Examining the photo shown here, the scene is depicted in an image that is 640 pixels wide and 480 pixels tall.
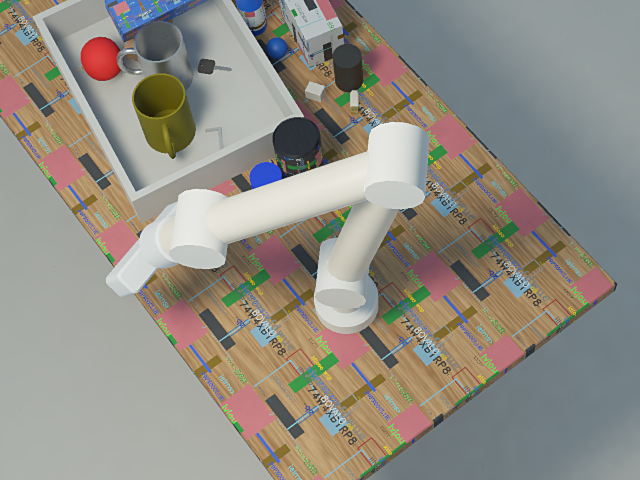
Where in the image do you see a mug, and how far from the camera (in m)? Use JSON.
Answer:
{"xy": [160, 103], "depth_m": 2.157}

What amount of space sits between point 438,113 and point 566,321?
1.341 feet

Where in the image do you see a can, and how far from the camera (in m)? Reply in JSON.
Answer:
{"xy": [297, 146], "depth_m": 2.012}

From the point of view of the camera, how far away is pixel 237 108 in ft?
7.135

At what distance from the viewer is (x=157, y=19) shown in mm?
2133

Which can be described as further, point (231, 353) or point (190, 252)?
point (231, 353)

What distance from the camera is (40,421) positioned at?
8.583 ft

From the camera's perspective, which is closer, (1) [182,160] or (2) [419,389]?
(2) [419,389]

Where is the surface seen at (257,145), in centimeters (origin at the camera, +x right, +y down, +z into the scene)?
(-9.8, -14.9, 207.9)

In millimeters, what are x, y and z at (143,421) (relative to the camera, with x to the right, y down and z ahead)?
(-347, 357, 2602)

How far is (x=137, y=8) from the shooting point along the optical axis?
2.103 m

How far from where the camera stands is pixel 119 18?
209.9 cm

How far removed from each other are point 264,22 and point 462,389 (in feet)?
2.352

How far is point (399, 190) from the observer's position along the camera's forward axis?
5.158 ft

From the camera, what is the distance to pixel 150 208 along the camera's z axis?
2075 millimetres

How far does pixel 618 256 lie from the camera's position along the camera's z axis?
268.5 centimetres

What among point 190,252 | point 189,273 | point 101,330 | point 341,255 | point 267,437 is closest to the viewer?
point 190,252

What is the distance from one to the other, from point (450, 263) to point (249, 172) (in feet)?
1.174

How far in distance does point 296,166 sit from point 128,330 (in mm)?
804
